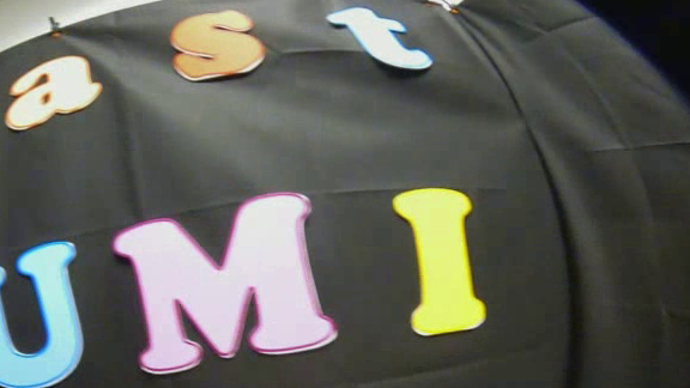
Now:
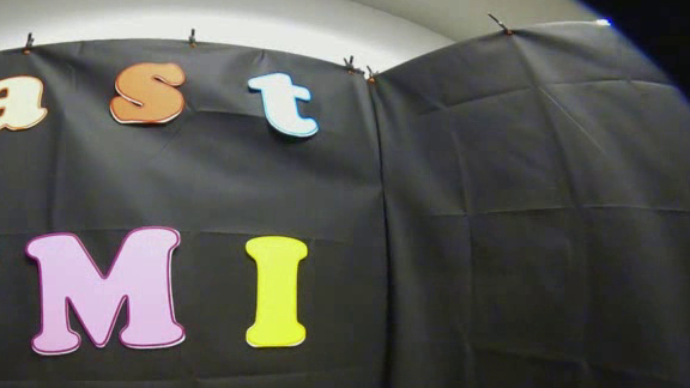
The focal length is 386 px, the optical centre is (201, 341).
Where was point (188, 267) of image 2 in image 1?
[325, 240]
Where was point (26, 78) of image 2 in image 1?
[65, 58]
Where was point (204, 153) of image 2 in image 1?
[308, 99]
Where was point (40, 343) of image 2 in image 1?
[150, 360]
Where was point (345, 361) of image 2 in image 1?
[534, 340]
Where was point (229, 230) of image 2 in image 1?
[367, 187]
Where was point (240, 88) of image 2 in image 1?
[320, 25]
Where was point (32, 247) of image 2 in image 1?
[122, 243]
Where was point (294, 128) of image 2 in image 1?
[404, 60]
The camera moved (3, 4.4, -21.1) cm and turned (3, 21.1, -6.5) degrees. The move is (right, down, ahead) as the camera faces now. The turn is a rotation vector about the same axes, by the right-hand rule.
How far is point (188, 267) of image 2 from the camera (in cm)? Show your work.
In image 1: (325, 240)
Lens distortion: too large to triangulate
Depth: about 90.9 cm
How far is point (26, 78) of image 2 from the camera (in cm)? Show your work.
In image 1: (65, 58)
Lens distortion: too large to triangulate
Depth: about 76.3 cm
